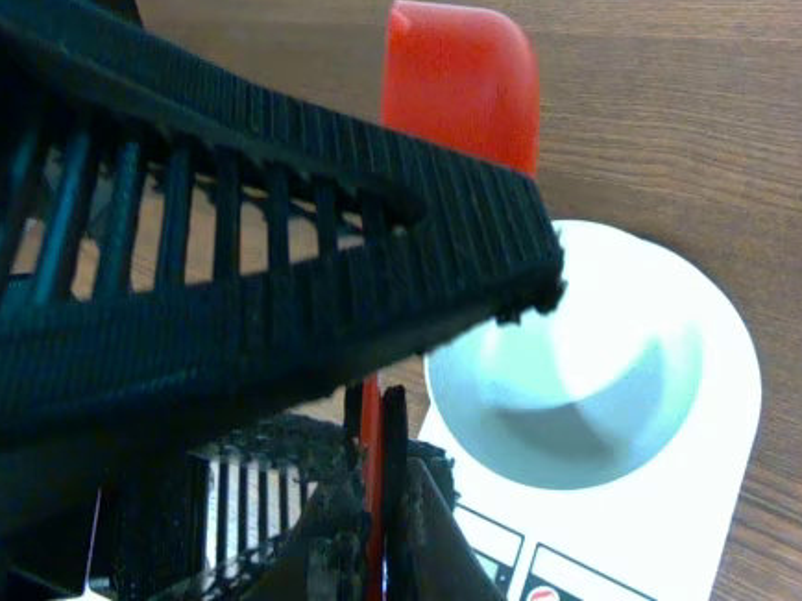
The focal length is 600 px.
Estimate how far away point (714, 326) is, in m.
0.277
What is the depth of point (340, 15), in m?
0.534
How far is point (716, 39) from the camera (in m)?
0.369
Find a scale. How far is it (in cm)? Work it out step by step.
Position in the image: (590, 418)
Edge pixels: (433, 402), (756, 426)
Span in the image = sqrt((756 - 433)**2 + (426 - 402)**2) = 324 px
Physical span ~ 14.6 cm
Depth = focal length * physical span / span in the image = 600 * 14.6 / 324 = 27.0 cm
